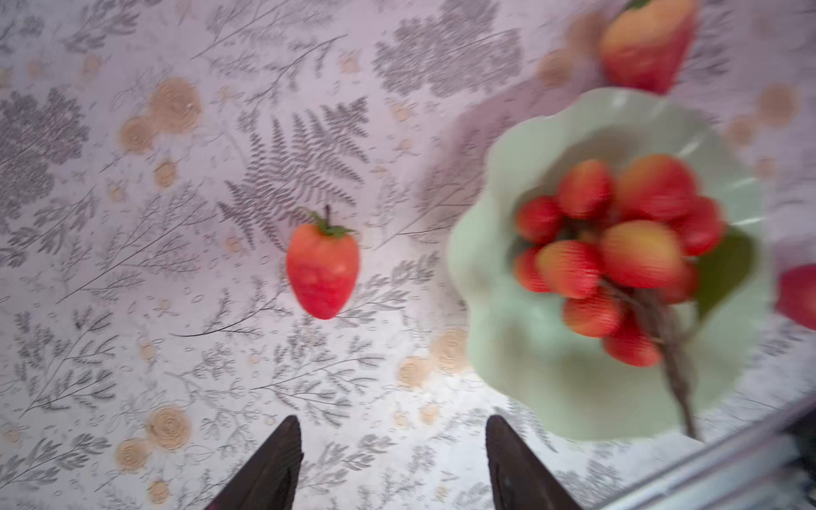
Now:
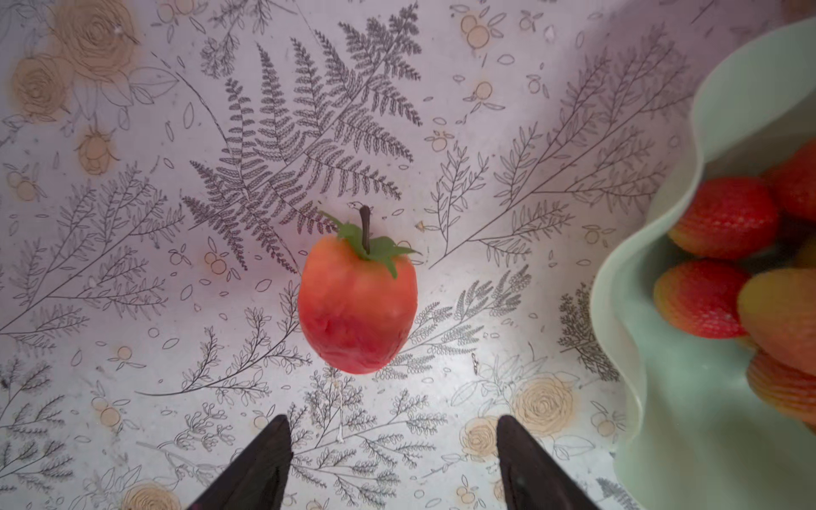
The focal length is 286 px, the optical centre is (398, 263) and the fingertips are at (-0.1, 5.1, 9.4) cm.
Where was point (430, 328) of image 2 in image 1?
[374, 291]
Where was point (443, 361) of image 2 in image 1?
[382, 315]
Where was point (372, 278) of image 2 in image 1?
[329, 244]
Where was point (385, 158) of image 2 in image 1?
[346, 181]
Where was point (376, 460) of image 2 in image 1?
[335, 389]
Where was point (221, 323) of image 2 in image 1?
[234, 285]
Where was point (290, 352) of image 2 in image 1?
[279, 306]
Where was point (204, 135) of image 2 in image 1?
[235, 165]
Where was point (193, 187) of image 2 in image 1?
[224, 196]
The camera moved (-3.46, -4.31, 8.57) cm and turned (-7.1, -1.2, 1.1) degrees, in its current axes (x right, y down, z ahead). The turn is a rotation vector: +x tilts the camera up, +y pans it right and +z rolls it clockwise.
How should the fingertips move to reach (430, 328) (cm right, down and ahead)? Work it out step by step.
Same point in image 1: (374, 291)
Lens distortion: small
Corrected for the turn = (374, 291) rotated by (7.1, 1.2, -1.1) degrees = (380, 256)
Parallax in y = 256 − 328 = -72 px
Pixels from centre = 256 − 263 = -7 px
Depth = (focal length × move down − pixels from centre × move ahead) / parallax = (286 × (-4.31) − (-7) × 8.57) / (-72) = (-1232.66 − (-59.99)) / (-72) = -1172.67 / (-72) = 16.3 cm
Right of the camera ≈ 1.8 cm
Down from the camera ≈ 3.4 cm
Offset = (right, down, depth) − fingertips = (1.8, 3.4, 16.3) − (-0.1, 5.1, 9.4) = (1.9, -1.7, 6.9) cm
Is that point where the fingertips would close? no
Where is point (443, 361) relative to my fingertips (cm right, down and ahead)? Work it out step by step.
Same point in image 1: (382, 315)
Lens distortion: small
Corrected for the turn = (382, 315) rotated by (7.1, 1.2, -1.1) degrees = (389, 279)
Parallax in y = 279 − 361 = -82 px
Pixels from centre = 279 − 263 = 16 px
Depth = (focal length × move down − pixels from centre × move ahead) / parallax = (286 × (-4.31) − 16 × 8.57) / (-82) = (-1232.66 − 137.12) / (-82) = -1369.78 / (-82) = 16.7 cm
Right of the camera ≈ 2.6 cm
Down from the camera ≈ 5.4 cm
Offset = (right, down, depth) − fingertips = (2.6, 5.4, 16.7) − (-0.1, 5.1, 9.4) = (2.7, 0.3, 7.3) cm
Is that point where the fingertips would close? no
